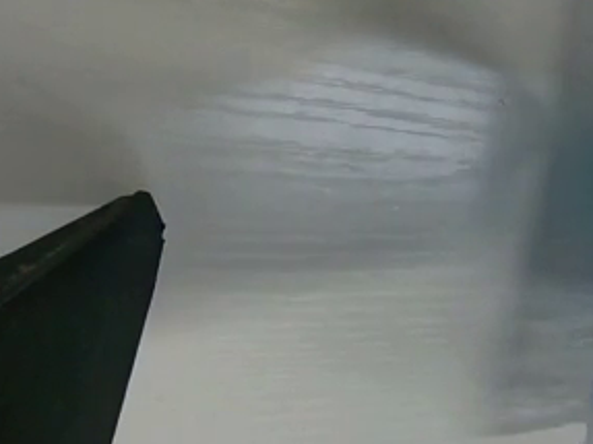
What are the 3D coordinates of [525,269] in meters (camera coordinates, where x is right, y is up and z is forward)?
(0.055, -0.012, 0.191)

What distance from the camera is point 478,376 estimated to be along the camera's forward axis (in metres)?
0.21

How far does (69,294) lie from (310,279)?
69 mm

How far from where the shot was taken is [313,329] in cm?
18.9

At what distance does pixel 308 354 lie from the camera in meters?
0.19

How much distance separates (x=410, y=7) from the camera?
14.6 cm

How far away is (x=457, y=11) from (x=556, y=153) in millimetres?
44

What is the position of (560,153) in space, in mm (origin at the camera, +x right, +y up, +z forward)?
(58, 15, 172)

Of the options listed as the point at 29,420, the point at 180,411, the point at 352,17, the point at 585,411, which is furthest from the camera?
the point at 585,411

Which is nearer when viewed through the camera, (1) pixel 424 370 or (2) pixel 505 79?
(2) pixel 505 79

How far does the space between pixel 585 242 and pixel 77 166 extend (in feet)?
0.38

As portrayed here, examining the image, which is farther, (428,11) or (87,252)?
(428,11)

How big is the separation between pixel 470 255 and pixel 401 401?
0.05 m

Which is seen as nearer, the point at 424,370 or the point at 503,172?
the point at 503,172

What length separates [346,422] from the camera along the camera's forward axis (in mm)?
210

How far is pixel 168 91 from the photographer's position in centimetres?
14.8

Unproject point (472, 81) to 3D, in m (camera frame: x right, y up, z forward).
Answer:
(0.035, 0.028, 0.158)

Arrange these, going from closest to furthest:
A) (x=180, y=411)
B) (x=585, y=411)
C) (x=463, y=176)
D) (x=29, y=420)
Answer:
(x=29, y=420)
(x=463, y=176)
(x=180, y=411)
(x=585, y=411)

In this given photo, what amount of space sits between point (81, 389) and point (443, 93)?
8.3 centimetres

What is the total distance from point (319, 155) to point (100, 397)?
59mm

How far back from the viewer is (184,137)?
0.505ft

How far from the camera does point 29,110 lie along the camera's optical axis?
0.15 metres

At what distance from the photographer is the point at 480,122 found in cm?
16.4
